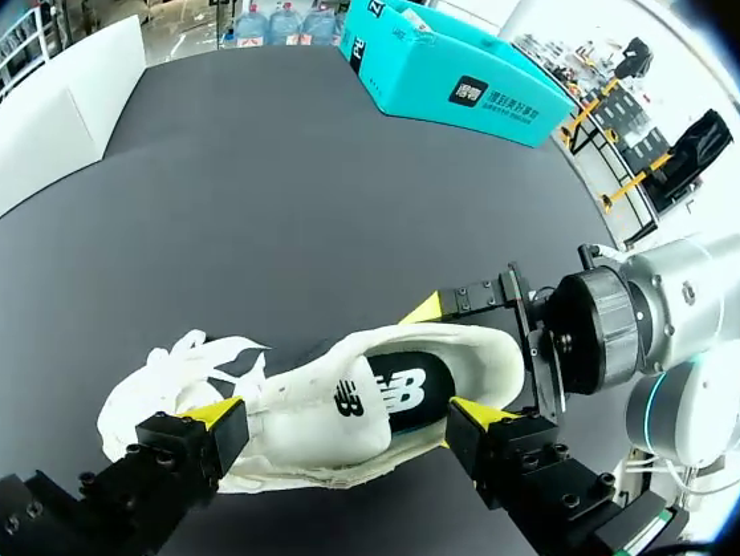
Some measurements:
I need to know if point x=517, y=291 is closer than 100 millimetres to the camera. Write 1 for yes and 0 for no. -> 0
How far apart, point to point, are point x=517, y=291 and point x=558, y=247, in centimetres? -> I'd say 29.5 centimetres.
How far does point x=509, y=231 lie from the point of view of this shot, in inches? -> The camera is 14.0 inches from point x=509, y=231.
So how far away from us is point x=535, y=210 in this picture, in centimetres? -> Roughly 40.3 centimetres from the viewpoint.
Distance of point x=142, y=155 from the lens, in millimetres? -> Approximately 238 millimetres.
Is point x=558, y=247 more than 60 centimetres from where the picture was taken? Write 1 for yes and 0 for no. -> 0
